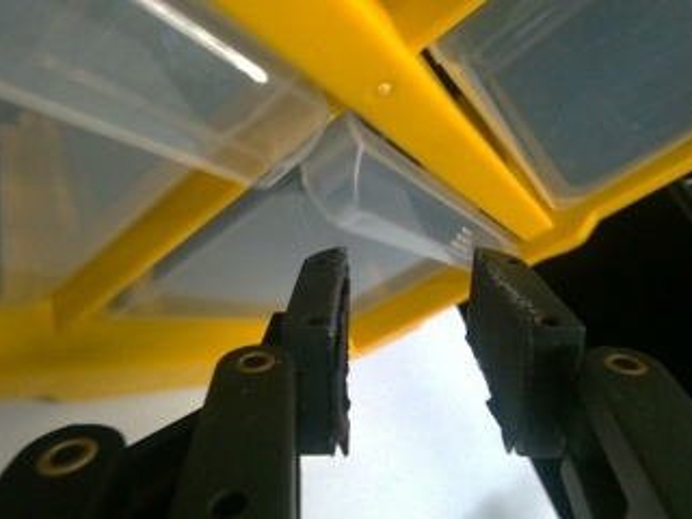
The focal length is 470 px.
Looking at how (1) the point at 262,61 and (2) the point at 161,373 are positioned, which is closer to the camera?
(1) the point at 262,61

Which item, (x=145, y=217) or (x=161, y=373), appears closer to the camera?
(x=145, y=217)

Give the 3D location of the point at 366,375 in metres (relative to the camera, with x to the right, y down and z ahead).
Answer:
(0.011, 0.061, 0.246)

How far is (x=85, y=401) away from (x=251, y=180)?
0.10 m

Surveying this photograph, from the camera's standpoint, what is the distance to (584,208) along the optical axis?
16.4cm

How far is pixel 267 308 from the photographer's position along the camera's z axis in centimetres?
15.9

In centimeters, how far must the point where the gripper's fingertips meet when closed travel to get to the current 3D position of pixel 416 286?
8.2

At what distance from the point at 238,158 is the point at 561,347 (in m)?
0.06

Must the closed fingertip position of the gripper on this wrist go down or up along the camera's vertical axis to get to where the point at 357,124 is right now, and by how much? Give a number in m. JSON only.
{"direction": "up", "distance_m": 0.029}

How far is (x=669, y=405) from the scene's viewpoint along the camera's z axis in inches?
2.37

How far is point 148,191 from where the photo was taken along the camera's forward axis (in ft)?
0.28

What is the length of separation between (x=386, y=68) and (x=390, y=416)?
21.0cm

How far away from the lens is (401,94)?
0.07 m

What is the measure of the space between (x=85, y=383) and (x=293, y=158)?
8.6 cm

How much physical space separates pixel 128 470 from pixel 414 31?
0.07 meters

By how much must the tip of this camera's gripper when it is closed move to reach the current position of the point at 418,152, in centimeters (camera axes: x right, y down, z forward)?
(-0.2, -2.8, -2.4)

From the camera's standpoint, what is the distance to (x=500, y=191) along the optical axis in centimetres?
12.3

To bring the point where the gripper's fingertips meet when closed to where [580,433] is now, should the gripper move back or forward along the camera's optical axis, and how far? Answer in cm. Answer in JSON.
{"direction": "back", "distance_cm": 4.1}

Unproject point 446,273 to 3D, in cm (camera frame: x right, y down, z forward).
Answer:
(4.1, 0.6, 18.8)

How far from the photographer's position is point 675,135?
0.479 ft

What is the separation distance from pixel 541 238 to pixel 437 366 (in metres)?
0.17

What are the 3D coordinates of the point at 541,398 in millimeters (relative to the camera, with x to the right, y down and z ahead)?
(33, 24, 78)

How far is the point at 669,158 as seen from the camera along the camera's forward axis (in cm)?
15.2

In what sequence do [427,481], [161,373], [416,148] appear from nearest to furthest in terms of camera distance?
[416,148] < [161,373] < [427,481]

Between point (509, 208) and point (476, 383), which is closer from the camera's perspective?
point (509, 208)

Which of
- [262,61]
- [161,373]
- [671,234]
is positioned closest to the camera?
[262,61]

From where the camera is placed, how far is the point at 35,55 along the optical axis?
0.05 meters
